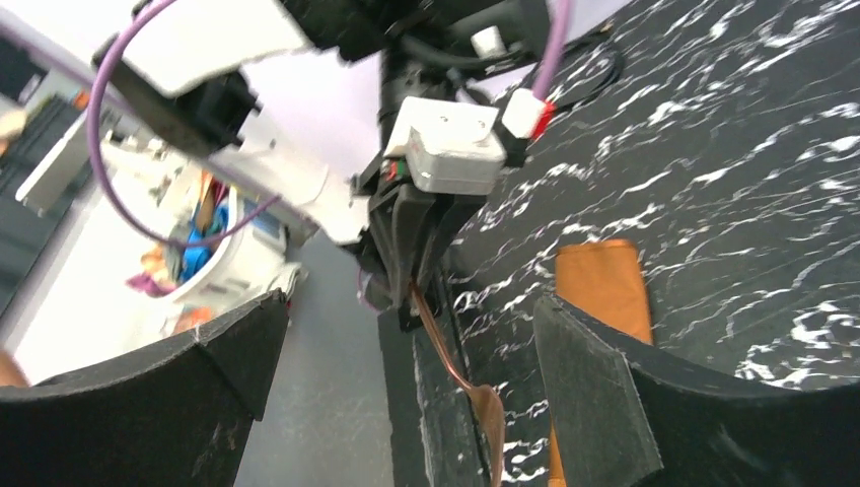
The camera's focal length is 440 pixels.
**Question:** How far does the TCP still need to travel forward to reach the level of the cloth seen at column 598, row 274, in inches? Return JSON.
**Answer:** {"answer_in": 7.8}

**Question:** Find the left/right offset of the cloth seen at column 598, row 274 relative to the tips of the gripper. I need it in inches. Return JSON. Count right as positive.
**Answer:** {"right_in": 7.6}

